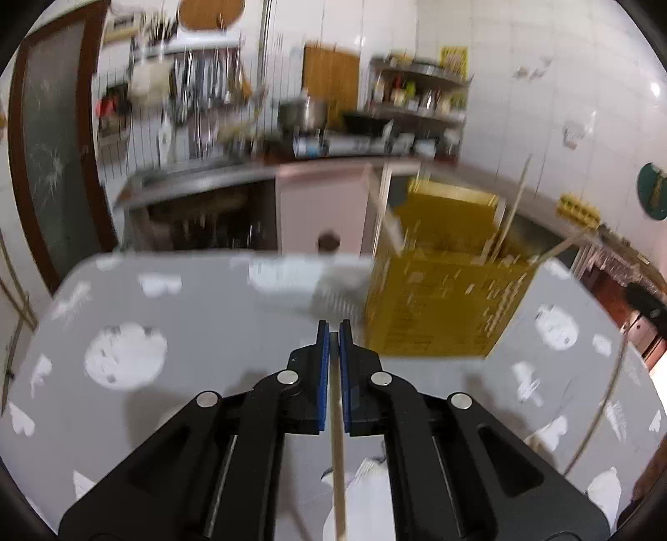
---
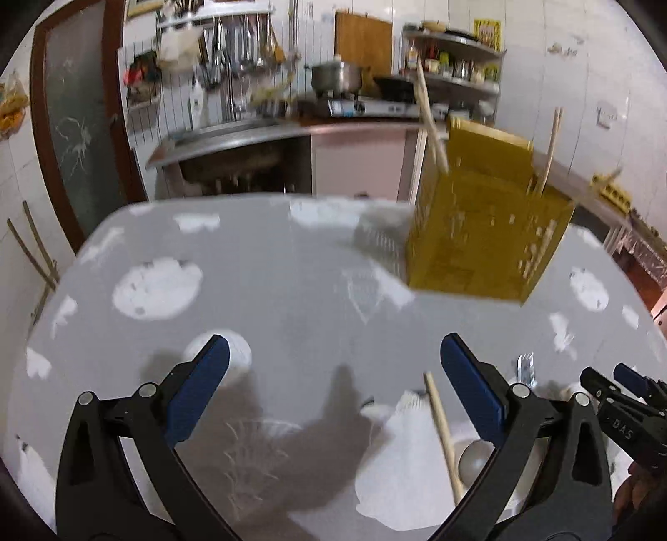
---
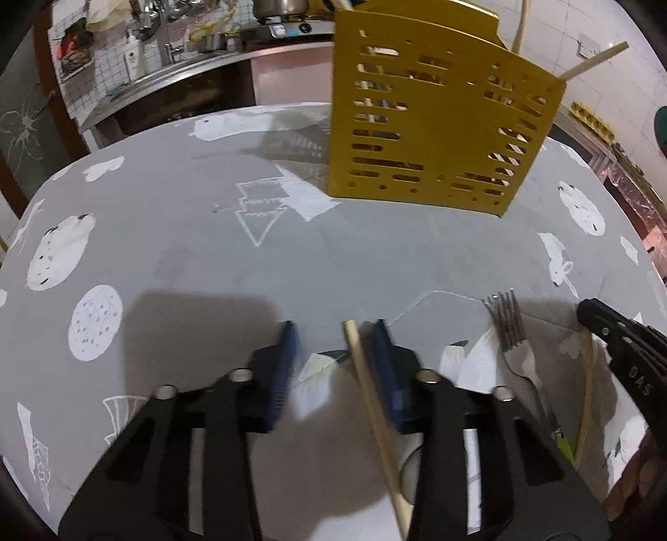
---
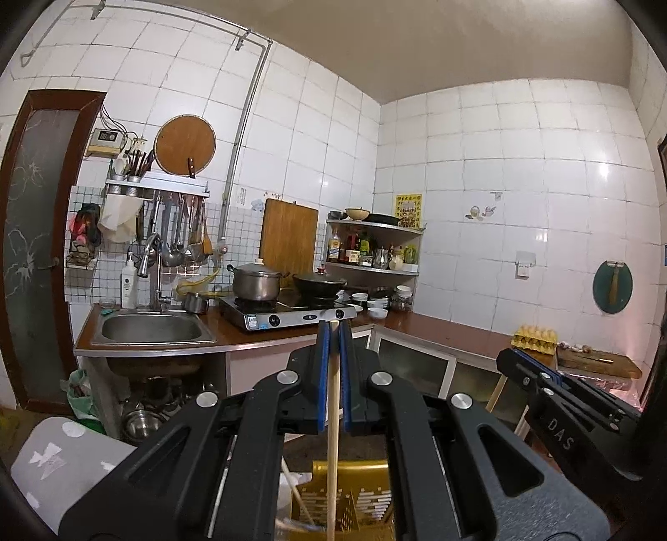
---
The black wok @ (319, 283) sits 143 cm from the camera.
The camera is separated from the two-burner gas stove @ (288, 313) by 118 cm.
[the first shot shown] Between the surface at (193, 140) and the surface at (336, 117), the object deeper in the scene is the surface at (336, 117).
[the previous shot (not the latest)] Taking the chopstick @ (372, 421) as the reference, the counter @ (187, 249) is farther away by 5 cm.
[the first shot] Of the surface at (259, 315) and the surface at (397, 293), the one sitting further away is the surface at (259, 315).
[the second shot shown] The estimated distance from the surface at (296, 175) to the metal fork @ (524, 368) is 115 cm.
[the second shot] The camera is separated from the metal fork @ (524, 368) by 18 cm.
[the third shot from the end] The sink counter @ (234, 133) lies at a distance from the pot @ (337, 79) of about 54 cm.
